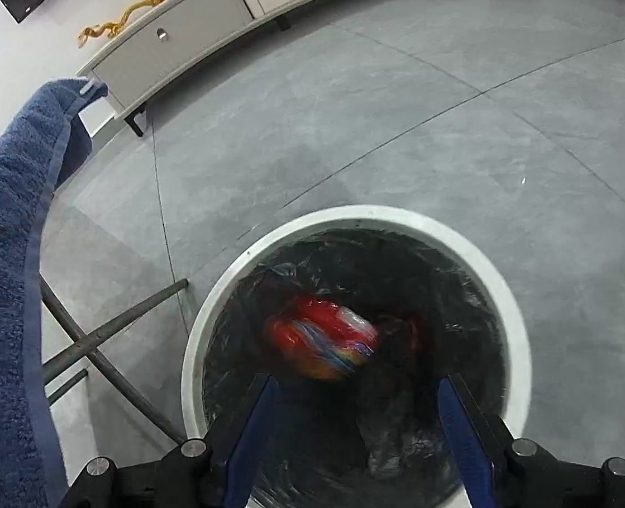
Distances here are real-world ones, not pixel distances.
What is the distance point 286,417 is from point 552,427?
343 millimetres

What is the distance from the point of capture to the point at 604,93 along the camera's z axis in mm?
549

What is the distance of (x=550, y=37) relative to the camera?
71.7 centimetres

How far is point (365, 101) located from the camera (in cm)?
77.8

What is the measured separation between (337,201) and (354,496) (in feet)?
1.66

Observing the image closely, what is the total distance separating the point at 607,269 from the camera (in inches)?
15.24

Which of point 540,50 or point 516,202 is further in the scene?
point 540,50

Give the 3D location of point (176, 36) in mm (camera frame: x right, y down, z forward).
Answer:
(-519, -802, 1007)

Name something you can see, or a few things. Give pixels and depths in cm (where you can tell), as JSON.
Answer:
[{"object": "crumpled clear plastic bag", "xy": [392, 446]}, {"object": "bin", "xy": [358, 210], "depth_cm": 26.8}, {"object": "red wrapper", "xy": [321, 337], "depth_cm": 30.2}]

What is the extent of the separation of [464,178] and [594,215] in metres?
0.25

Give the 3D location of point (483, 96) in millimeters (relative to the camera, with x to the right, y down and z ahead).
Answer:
(373, -375, 659)

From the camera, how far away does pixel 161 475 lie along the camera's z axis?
0.06m

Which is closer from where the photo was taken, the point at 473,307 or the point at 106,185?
the point at 473,307

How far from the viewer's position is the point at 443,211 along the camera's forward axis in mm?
547

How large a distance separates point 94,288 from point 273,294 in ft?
2.63

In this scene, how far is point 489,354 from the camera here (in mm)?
207

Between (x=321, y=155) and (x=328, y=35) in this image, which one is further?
(x=328, y=35)

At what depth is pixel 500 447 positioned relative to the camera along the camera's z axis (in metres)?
0.07
